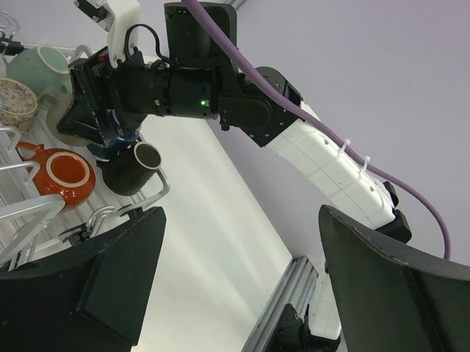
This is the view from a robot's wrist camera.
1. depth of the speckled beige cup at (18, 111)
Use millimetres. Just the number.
365
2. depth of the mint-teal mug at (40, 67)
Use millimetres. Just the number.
400
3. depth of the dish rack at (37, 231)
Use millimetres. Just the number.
233
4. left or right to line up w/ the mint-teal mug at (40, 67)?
left
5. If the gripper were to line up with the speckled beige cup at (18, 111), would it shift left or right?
left
